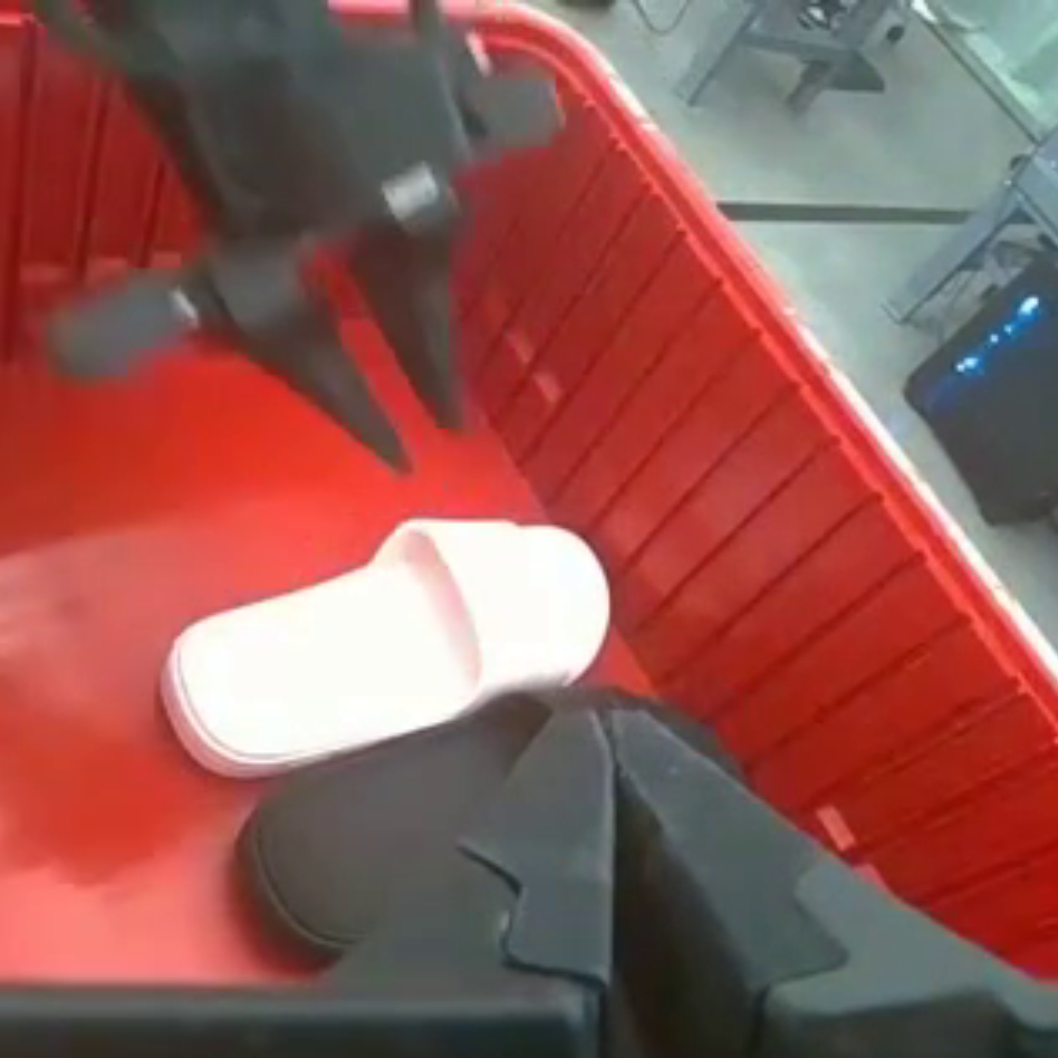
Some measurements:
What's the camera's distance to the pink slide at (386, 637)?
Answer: Approx. 53.2 cm.
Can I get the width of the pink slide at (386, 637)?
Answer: Approx. 8.8 cm.
